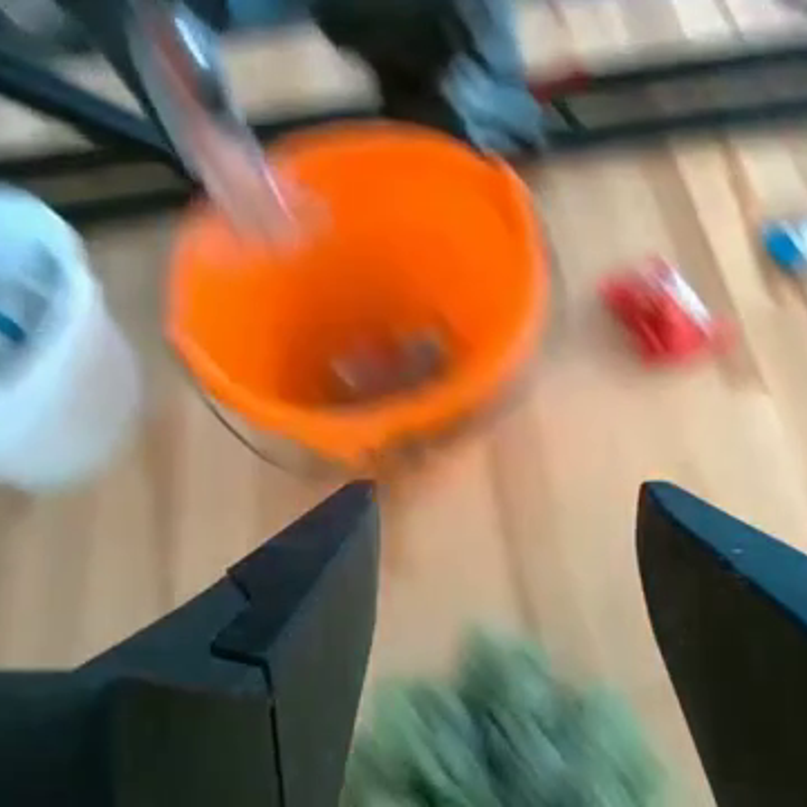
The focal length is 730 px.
Question: Determine whether the red sweet @ x=673, y=328 must move left or right to become horizontally centred in the image. Answer in JSON.
Answer: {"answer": "left"}

Question: Would the gripper, opening to 4 in, be too small for the red sweet @ x=673, y=328? Answer in JSON.
Answer: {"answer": false}

Question: So if the round orange plastic bowl @ x=420, y=258 were to go to where the red sweet @ x=673, y=328 is, what's that move in the camera's left/right, up/down and forward/back? [inches] Count right and up and forward as positive. Answer in JSON.
Answer: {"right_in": 5.8, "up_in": -1.4, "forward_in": 0.7}

